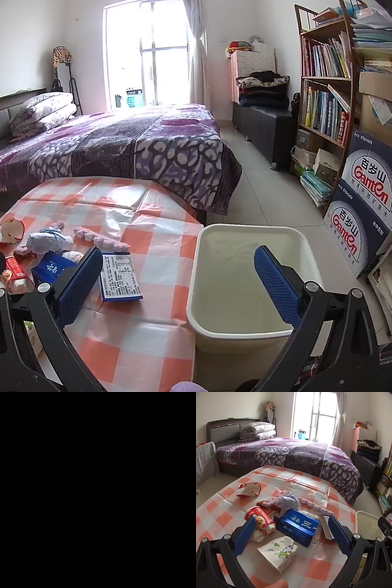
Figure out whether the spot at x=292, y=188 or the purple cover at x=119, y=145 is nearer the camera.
purple cover at x=119, y=145
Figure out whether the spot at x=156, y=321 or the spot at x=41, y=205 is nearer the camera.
spot at x=156, y=321
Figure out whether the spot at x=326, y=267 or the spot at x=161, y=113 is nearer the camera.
spot at x=326, y=267
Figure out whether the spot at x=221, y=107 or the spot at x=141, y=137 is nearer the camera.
spot at x=141, y=137
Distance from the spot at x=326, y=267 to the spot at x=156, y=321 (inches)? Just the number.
25.6
